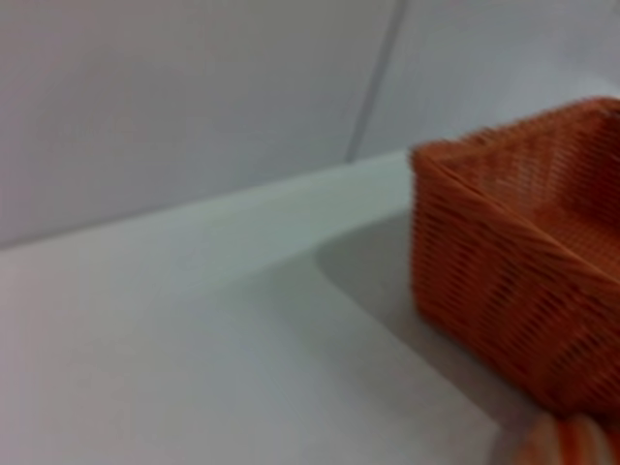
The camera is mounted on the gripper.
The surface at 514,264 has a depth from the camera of 0.279 m.
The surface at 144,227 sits 0.373 m from the camera.
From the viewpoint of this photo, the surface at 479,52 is 0.548 m away.
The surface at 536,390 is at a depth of 0.311 m.
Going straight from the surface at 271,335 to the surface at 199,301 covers 0.046 m.
